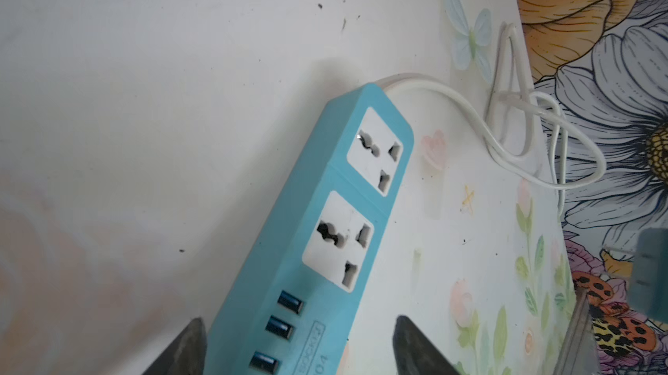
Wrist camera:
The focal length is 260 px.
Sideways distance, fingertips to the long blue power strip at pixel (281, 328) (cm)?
left by 0.9 cm
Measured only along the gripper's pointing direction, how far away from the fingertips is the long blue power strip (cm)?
0.8 cm
